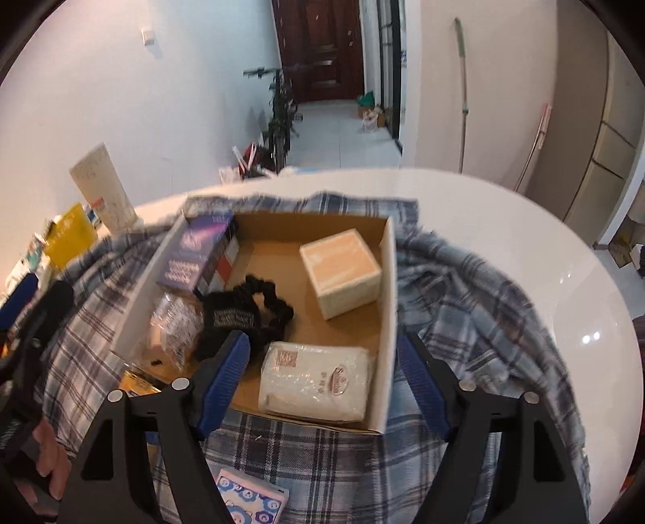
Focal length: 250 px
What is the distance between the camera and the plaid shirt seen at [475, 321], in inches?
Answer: The distance between the lens and the plaid shirt seen at [475, 321] is 6.9 in.
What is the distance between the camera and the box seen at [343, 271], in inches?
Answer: The distance between the lens and the box seen at [343, 271] is 7.3 in.
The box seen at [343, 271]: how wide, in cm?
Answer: The box seen at [343, 271] is approximately 5.2 cm in width.
